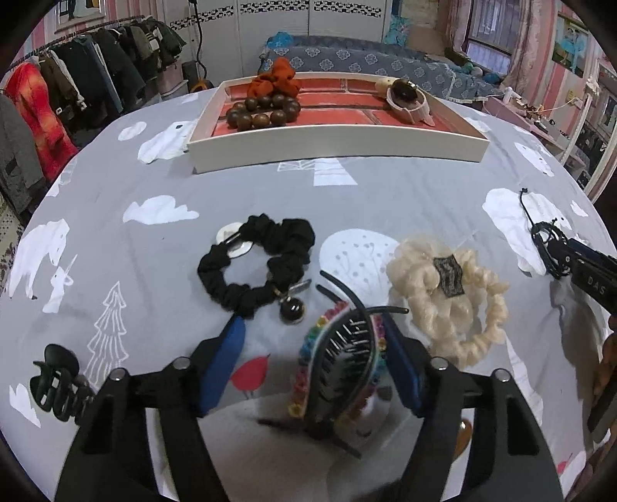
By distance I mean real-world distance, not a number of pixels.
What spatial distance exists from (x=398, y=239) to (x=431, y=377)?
10.4cm

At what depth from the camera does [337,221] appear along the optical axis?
16.3 cm

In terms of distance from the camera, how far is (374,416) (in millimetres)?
92

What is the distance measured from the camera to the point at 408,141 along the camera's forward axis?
0.656ft

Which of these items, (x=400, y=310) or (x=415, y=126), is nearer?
(x=400, y=310)

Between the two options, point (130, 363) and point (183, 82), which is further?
point (183, 82)

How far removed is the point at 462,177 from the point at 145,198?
12.46 inches

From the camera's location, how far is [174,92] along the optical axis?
1.911 meters

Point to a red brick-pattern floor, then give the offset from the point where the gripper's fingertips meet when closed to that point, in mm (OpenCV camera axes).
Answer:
[341,116], offset (41, -207, 133)

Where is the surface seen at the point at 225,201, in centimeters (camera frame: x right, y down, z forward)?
(-6.5, -4.0, 17.5)

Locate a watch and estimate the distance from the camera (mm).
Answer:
(405, 96), 273 mm

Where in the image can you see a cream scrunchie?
(443, 293)

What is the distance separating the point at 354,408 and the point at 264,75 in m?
0.402

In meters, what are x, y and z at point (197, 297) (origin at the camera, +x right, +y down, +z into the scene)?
(-0.066, 0.026, 0.128)

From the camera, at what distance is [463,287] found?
0.115m

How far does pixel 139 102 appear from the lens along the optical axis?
1.354 m

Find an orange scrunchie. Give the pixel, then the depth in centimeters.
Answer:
(273,80), 27.0 centimeters

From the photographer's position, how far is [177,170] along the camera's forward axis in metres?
0.201

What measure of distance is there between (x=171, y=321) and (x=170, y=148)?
21.4 centimetres

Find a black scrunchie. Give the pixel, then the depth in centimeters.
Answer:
(256, 263), 14.3 centimeters

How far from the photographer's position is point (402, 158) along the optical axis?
0.701ft

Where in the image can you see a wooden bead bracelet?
(262, 112)

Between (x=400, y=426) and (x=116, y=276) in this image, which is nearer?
(x=400, y=426)
